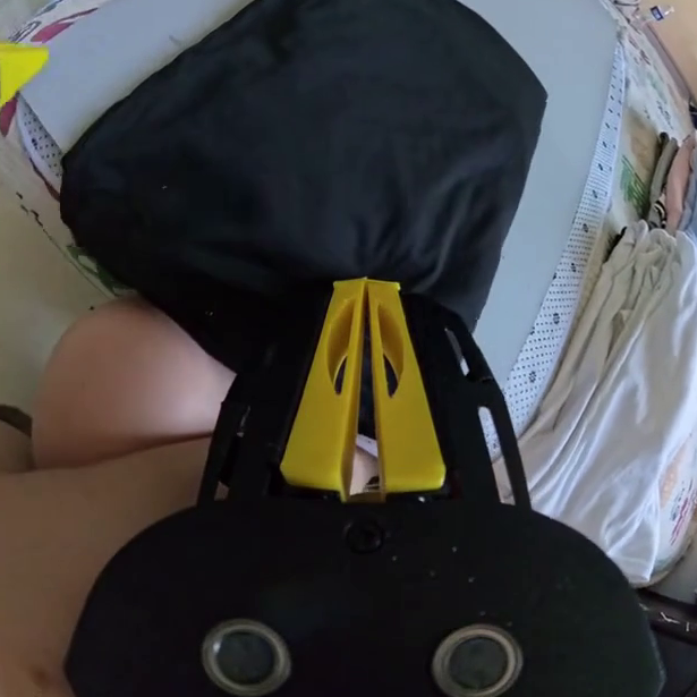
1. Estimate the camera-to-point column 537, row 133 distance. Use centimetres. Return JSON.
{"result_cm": 29.8}
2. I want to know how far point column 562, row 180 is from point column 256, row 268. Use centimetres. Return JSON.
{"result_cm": 41.7}
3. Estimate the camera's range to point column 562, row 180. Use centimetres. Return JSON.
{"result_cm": 33.7}
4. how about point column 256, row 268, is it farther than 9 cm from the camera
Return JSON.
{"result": true}
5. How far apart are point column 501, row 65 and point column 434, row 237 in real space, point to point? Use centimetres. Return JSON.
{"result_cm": 27.9}
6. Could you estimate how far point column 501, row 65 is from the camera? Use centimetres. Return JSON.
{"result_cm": 26.5}
